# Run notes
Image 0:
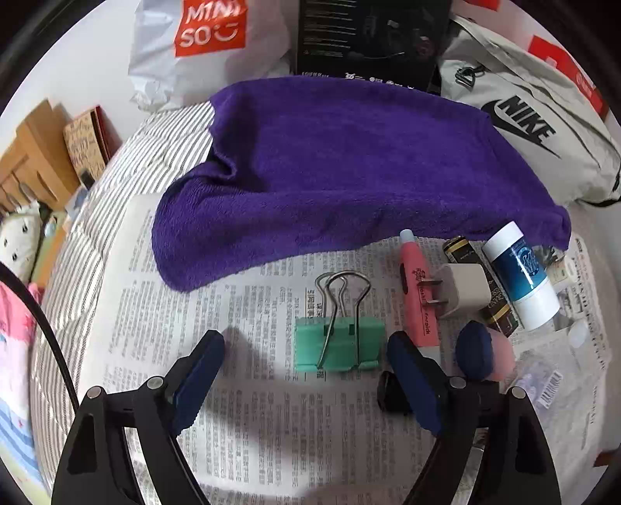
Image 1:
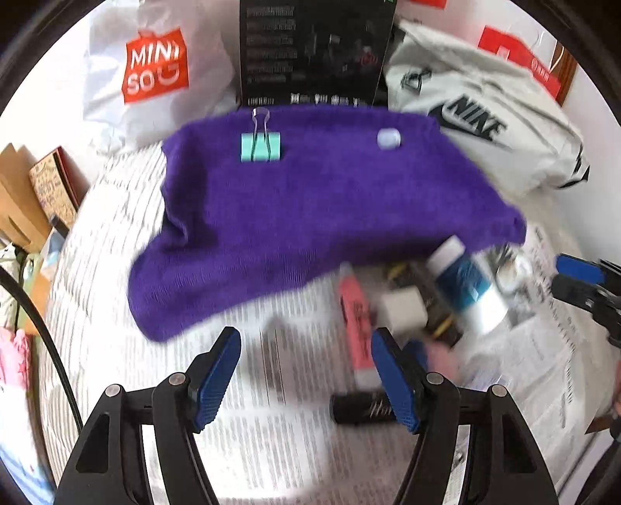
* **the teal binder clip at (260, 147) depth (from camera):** 8.7 inches.
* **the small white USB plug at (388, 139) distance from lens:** 9.8 inches.
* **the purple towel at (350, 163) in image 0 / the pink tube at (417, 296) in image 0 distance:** 4.6 inches.
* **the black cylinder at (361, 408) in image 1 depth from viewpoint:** 4.9 inches.
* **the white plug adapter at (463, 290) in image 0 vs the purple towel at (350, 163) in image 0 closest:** The white plug adapter.
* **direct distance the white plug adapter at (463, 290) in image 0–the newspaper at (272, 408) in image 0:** 4.5 inches.
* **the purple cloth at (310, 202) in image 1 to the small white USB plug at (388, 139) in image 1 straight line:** 5.8 inches.
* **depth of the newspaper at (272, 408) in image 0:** 4.0 inches.
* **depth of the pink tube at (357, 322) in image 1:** 6.0 inches.
